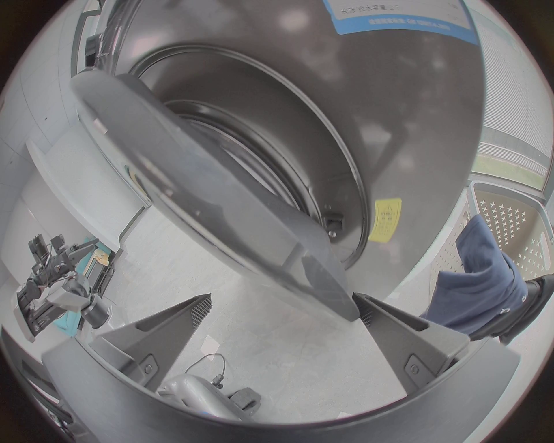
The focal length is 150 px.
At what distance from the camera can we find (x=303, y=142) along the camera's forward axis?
91mm

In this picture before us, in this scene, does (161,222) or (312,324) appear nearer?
(312,324)

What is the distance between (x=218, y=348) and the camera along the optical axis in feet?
1.647

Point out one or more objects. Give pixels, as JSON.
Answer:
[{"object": "basket", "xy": [521, 223]}]

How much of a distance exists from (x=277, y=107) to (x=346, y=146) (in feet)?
0.155

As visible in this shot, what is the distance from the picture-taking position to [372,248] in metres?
0.143

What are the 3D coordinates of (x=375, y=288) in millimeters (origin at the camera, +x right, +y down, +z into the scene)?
(177, 122, 229)

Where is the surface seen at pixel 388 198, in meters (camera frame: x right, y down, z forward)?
(0.078, -0.016, 0.091)

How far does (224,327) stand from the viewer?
56.1cm

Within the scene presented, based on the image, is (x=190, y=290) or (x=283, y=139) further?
(x=190, y=290)

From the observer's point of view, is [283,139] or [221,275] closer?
[283,139]

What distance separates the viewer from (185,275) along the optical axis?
0.877m

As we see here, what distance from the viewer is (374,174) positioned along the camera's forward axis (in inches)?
3.24

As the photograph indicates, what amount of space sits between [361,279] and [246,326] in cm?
53.4

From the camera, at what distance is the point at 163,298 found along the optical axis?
80.7 cm

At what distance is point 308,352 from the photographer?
0.403 metres

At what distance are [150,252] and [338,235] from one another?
6.143 feet

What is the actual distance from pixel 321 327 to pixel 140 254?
80.12 inches
